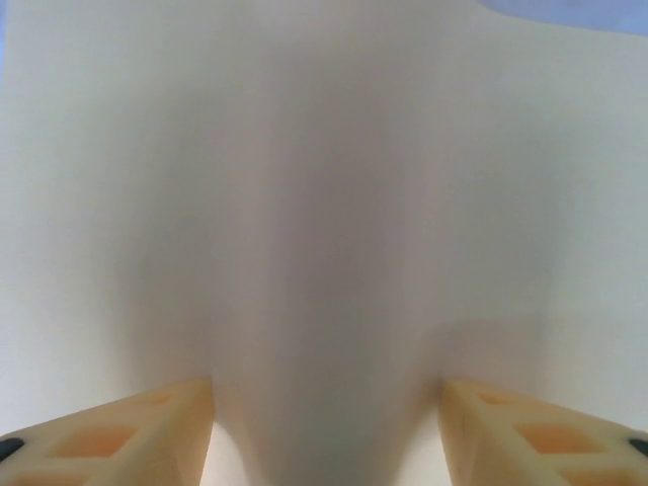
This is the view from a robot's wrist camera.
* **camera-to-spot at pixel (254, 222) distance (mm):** 81
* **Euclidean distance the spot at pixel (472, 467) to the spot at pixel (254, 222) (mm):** 63
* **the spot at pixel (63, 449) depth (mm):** 64
